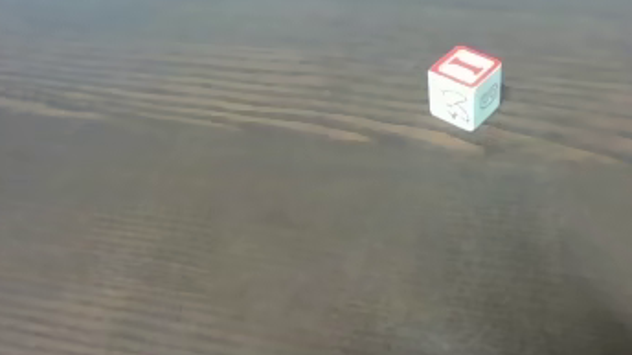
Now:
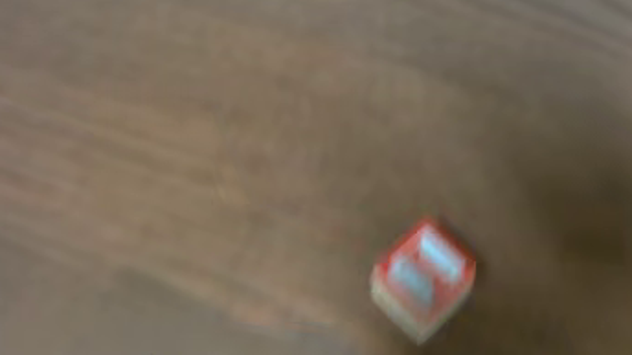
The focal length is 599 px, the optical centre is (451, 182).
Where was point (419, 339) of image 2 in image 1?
[465, 130]
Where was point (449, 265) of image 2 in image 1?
[477, 61]
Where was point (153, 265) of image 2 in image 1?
[260, 119]
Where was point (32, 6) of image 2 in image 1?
[151, 9]
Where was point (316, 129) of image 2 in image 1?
[365, 40]
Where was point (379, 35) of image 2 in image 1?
out of view
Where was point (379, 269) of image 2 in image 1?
[428, 71]
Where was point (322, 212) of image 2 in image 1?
[378, 79]
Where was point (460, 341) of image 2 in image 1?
[496, 130]
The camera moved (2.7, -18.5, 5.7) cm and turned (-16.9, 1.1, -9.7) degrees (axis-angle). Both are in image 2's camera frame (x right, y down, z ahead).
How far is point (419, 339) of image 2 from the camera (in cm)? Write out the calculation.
Same point in image 1: (465, 130)
Lens distortion: small
Without the rotation = (465, 130) rotated by (16.9, -1.1, 9.7) degrees = (479, -55)
Disparity in y = -55 - 339 = -394 px
Pixels from centre = -55 - 182 = -237 px
Depth = (focal length · move down - pixels from centre · move ahead) / disparity = (599 · (-18.5) - (-237) · 5.7) / (-394) = (-11081.5 - (-1350.9)) / (-394) = -9730.6 / (-394) = 24.7 cm
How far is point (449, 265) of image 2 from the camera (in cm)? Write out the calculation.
Same point in image 1: (477, 61)
Lens distortion: small
Without the rotation = (477, 61) rotated by (16.9, -1.1, 9.7) degrees = (506, -133)
Disparity in y = -133 - 265 = -398 px
Pixels from centre = -133 - 182 = -315 px
Depth = (focal length · move down - pixels from centre · move ahead) / disparity = (599 · (-18.5) - (-315) · 5.7) / (-398) = (-11081.5 - (-1795.5)) / (-398) = -9286 / (-398) = 23.3 cm
